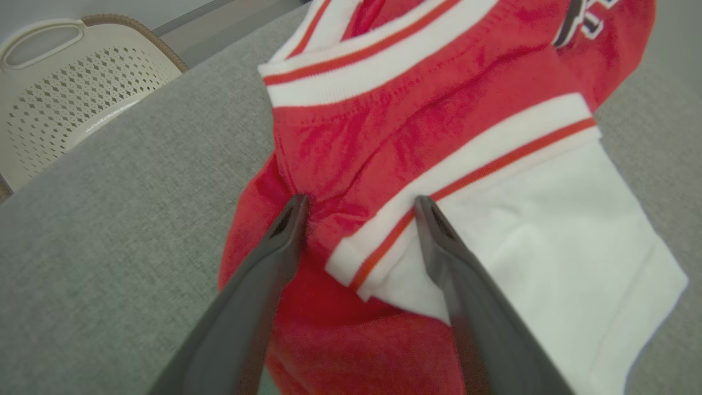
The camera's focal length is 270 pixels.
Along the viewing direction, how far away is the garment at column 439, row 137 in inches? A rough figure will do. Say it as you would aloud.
four inches
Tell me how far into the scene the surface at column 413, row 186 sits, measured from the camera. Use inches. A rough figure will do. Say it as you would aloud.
four inches
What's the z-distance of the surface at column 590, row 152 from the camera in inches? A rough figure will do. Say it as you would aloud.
four inches
